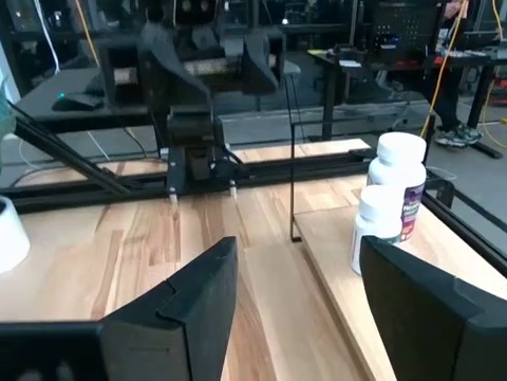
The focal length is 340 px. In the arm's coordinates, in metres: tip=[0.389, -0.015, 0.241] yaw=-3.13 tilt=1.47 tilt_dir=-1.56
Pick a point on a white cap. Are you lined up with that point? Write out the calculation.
White cap: pixel (402, 147)
Where the gripper would land, going straight down: below the image
Error right in the image ≈ 0.133 m
Error up in the image ≈ 0.270 m
Image right, in the arm's axes = (cos(yaw), sin(yaw)) = (cos(-3.13), sin(-3.13)) = (-1.000, -0.012)
Image up, in the arm's axes = (-sin(yaw), cos(yaw)) = (0.012, -1.000)
Move = error right × image right + error up × image up = 0.133 × (-1.000, -0.012) + 0.270 × (0.012, -1.000) = (-0.130, -0.272) m
New position = tip + move = (0.389, -0.015) + (-0.130, -0.272) = (0.259, -0.287) m
Length of the move = √((-0.130)² + (-0.272)²) = 0.301 m
Lined up (within 0.02 m)? 0.301 ≥ 0.02, so no
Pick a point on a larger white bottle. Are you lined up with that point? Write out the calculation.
Larger white bottle: pixel (397, 169)
Where the gripper would land, going straight down: below the image
Error right in the image ≈ 0.126 m
Error up in the image ≈ 0.259 m
Image right, in the arm's axes = (cos(yaw), sin(yaw)) = (cos(-3.13), sin(-3.13)) = (-1.000, -0.012)
Image up, in the arm's axes = (-sin(yaw), cos(yaw)) = (0.012, -1.000)
Move = error right × image right + error up × image up = 0.126 × (-1.000, -0.012) + 0.259 × (0.012, -1.000) = (-0.123, -0.261) m
New position = tip + move = (0.389, -0.015) + (-0.123, -0.261) = (0.266, -0.276) m
Length of the move = √((-0.123)² + (-0.261)²) = 0.289 m
Lined up (within 0.02 m)? 0.289 ≥ 0.02, so no
